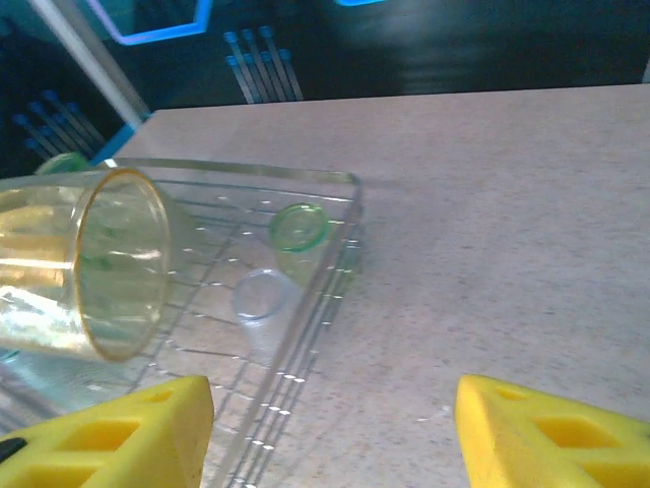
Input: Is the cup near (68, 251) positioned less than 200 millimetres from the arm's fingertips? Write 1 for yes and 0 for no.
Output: 1
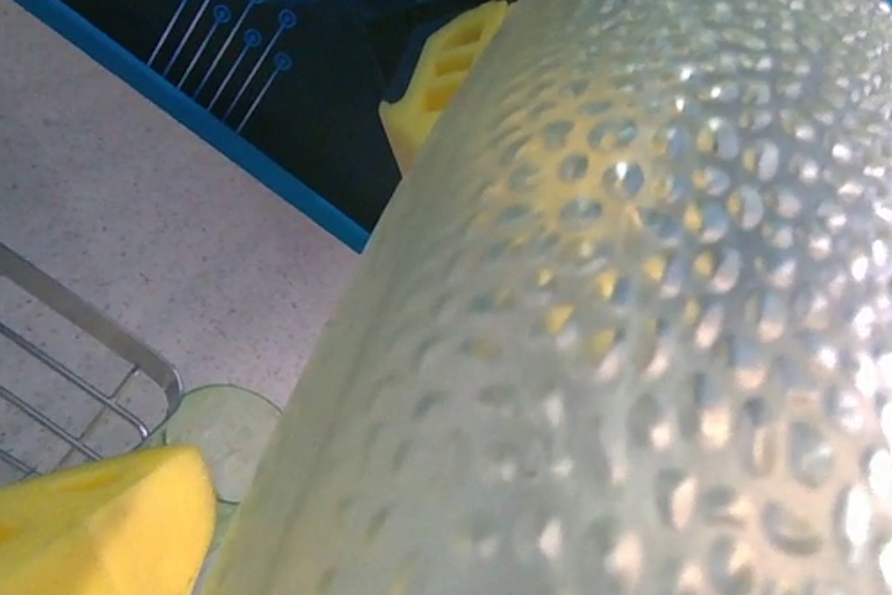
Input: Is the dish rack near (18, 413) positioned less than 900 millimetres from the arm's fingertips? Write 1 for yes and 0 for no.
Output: 1
